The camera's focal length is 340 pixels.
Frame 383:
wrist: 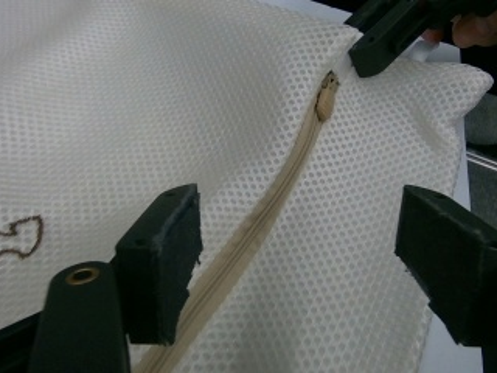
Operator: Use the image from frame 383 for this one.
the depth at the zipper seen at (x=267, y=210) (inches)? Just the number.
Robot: 6.2
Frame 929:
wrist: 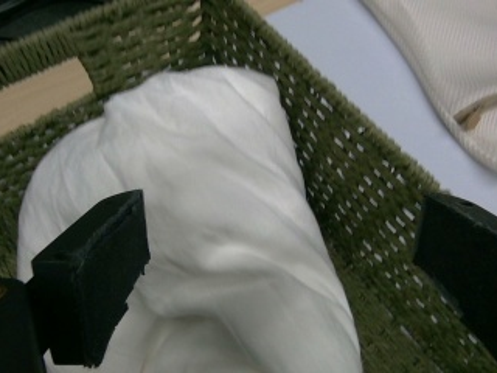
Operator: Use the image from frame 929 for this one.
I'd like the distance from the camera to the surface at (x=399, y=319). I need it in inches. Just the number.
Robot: 8.9
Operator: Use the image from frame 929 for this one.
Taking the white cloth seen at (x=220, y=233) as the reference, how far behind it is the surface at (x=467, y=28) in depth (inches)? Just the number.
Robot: 6.7
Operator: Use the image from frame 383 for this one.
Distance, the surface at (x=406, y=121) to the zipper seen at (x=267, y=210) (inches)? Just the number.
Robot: 3.7
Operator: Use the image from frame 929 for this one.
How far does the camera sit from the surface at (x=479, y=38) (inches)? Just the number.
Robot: 13.3
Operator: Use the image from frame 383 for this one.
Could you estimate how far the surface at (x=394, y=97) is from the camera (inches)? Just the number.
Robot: 7.4
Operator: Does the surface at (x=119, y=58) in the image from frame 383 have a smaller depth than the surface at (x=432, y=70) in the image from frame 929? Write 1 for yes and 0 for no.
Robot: 1
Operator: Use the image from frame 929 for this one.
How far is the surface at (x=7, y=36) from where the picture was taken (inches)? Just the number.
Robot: 51.9
